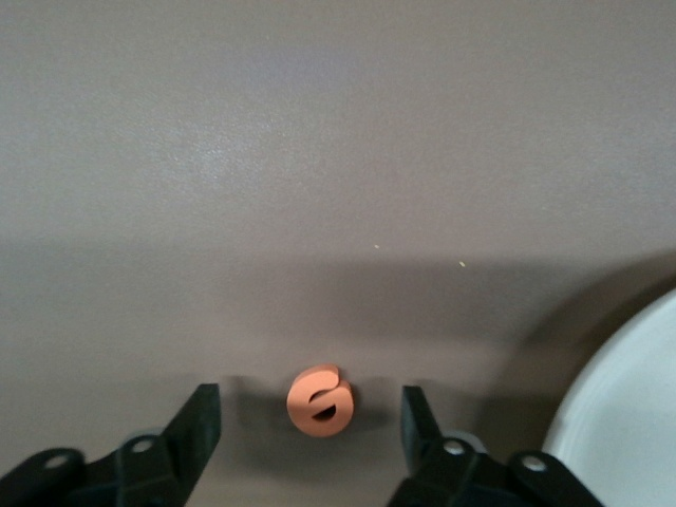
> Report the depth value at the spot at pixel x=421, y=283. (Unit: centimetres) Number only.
16.0
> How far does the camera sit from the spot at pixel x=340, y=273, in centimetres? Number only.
16.1
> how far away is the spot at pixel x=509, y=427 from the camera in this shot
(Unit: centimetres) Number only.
16.3
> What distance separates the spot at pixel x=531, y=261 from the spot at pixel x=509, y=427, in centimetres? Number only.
6.7
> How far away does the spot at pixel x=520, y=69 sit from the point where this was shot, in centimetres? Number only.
15.2
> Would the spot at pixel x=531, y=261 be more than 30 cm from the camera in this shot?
no
